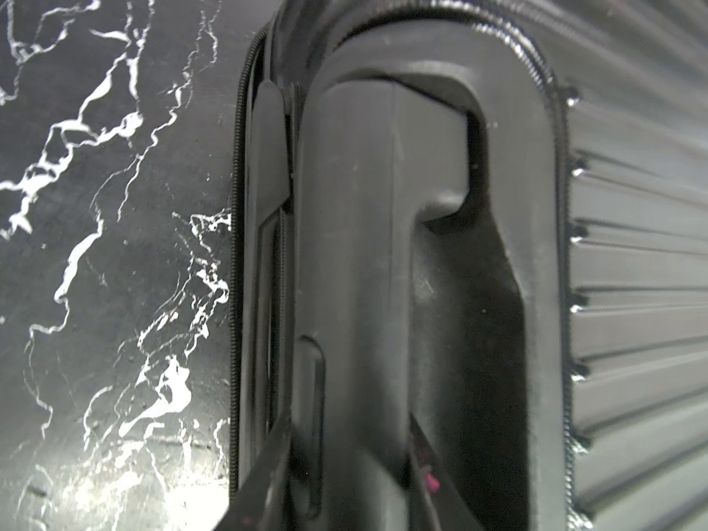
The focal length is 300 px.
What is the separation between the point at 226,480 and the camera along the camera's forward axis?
9.45 inches

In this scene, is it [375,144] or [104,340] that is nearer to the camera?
[375,144]

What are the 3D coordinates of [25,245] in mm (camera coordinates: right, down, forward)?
(-220, -12, 195)

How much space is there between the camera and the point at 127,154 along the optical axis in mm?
221

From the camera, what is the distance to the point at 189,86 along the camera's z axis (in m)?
0.240

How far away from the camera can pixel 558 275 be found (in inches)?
3.42

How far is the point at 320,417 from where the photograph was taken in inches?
2.81

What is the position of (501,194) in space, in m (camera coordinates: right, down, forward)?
(0.041, -0.019, 0.084)

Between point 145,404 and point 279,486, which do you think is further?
point 145,404

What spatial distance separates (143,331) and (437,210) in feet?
0.774

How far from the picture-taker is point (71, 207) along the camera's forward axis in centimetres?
20.6

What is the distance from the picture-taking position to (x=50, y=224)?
0.200m

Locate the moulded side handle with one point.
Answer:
[355, 275]

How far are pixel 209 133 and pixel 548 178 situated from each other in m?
0.251

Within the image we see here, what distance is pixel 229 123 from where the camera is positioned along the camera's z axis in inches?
9.92

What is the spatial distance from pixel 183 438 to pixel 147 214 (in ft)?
0.536

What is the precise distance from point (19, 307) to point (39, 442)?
0.085m

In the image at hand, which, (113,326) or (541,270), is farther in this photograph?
(113,326)
